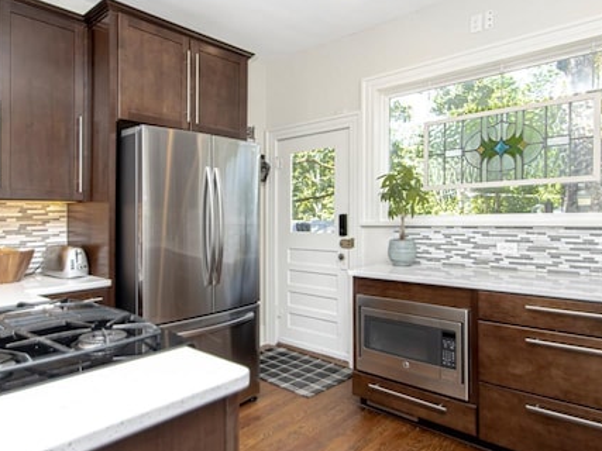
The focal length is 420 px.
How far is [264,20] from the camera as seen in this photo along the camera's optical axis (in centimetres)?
311

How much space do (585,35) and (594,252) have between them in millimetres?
1206

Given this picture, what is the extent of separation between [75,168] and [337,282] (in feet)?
7.26

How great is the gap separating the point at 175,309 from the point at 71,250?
0.70m

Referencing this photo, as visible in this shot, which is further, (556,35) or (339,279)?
(339,279)

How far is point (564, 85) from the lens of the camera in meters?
2.70

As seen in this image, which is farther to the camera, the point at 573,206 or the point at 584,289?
the point at 573,206

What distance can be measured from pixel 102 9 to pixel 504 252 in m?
2.83

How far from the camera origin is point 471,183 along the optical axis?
296 centimetres

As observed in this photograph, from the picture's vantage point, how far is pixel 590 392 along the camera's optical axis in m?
2.02

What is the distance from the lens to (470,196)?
9.91ft

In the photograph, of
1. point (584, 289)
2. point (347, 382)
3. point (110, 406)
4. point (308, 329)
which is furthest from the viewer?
point (308, 329)

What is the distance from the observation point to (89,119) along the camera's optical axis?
2.37 m

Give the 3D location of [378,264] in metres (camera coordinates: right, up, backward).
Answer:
(0.56, -0.29, -3.20)

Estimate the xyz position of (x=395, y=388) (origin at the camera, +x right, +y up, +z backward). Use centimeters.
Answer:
(55, -98, -260)

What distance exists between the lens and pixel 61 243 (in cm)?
257

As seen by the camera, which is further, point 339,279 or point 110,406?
point 339,279

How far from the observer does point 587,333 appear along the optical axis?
6.63 feet

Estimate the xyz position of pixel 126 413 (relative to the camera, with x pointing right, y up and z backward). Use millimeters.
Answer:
(-269, -289, -615)

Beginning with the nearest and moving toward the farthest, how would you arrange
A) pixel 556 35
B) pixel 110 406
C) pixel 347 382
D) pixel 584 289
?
pixel 110 406 < pixel 584 289 < pixel 556 35 < pixel 347 382

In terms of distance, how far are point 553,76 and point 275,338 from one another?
294 centimetres

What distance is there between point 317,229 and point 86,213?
1.94 m

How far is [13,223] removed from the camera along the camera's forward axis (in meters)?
2.35
